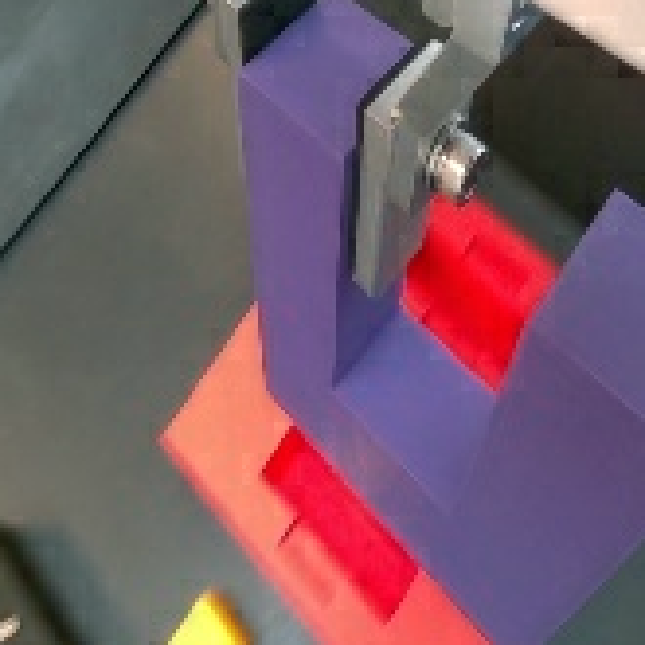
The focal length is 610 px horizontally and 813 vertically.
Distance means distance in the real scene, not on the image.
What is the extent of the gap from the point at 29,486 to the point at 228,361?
0.605 ft

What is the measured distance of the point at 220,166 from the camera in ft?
1.691

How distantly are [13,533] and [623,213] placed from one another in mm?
461

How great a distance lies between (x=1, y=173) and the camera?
0.502m

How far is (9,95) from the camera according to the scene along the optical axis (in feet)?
1.634

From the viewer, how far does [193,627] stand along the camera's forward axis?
38.3 cm

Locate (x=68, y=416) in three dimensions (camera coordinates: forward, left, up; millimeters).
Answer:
(469, 200, -55)

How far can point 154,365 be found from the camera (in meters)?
0.473

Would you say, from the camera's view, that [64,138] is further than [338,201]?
Yes

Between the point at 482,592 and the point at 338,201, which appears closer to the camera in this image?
the point at 338,201

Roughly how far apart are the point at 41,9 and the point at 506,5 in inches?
20.14

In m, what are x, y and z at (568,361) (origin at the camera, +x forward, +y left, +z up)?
(0.099, -0.039, -0.005)

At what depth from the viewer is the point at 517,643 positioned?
0.521 feet

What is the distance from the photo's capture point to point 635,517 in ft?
0.344

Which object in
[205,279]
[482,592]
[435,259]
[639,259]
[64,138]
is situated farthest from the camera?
[64,138]

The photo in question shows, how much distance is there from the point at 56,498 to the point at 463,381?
380 mm

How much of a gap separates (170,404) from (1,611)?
0.534 feet

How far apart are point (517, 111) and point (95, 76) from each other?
13.91 inches

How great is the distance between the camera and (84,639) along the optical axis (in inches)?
16.62

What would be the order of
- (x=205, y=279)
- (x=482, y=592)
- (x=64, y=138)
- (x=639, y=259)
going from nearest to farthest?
(x=639, y=259)
(x=482, y=592)
(x=205, y=279)
(x=64, y=138)

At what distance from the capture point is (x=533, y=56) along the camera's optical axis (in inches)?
16.68

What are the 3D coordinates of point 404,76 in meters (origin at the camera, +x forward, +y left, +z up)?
(0.117, -0.016, 0.035)

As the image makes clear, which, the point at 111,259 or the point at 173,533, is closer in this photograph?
the point at 173,533
